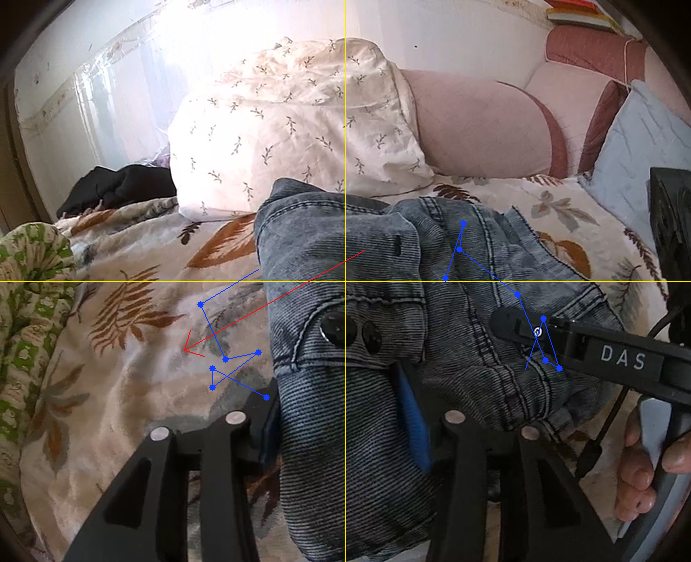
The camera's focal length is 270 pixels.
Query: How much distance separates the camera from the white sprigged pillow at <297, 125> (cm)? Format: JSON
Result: {"result_cm": 27.9}
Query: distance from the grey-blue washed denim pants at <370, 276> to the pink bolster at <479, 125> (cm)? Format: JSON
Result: {"result_cm": 45.9}
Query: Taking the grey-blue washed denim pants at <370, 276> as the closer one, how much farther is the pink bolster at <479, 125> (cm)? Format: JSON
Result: {"result_cm": 24.3}
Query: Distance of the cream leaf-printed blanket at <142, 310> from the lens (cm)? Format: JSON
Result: {"result_cm": 21.3}
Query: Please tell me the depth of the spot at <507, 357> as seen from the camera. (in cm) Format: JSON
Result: {"result_cm": 12.1}
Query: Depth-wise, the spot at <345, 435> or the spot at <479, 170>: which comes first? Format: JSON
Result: {"result": "spot at <345, 435>"}
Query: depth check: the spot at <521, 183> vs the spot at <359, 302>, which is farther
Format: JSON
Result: {"result": "spot at <521, 183>"}
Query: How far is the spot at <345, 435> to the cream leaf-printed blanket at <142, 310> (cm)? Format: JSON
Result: {"result_cm": 24.2}
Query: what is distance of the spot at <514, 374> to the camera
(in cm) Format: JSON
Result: {"result_cm": 10.8}
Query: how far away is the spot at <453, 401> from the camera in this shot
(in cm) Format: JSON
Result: {"result_cm": 10.2}
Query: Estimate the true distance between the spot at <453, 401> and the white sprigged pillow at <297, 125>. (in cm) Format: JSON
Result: {"result_cm": 33.1}
